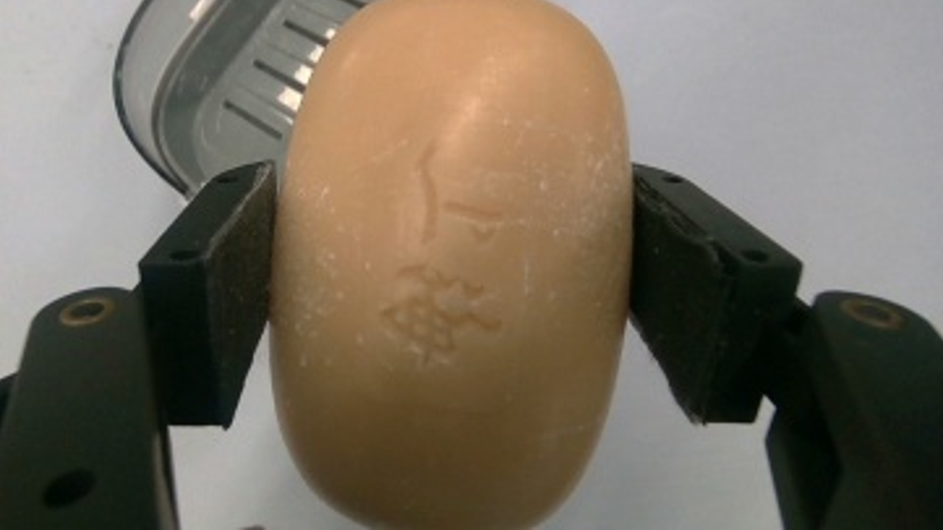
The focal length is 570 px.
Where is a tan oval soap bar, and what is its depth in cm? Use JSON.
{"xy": [450, 251], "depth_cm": 7.6}
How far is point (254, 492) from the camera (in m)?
0.190
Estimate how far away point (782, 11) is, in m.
0.209
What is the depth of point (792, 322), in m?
0.074
